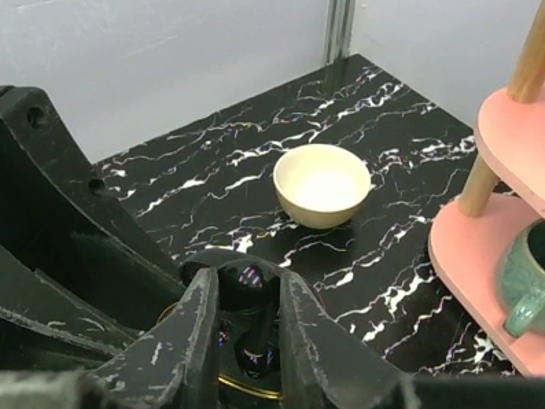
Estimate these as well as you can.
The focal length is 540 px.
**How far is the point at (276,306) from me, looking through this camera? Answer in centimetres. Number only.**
14.5

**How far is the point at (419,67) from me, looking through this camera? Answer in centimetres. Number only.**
84.9

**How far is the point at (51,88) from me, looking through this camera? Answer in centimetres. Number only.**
68.2

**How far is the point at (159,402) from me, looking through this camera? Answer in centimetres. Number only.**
6.3

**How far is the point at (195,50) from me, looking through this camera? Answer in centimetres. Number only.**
78.2

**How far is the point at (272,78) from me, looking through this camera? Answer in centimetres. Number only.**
91.6

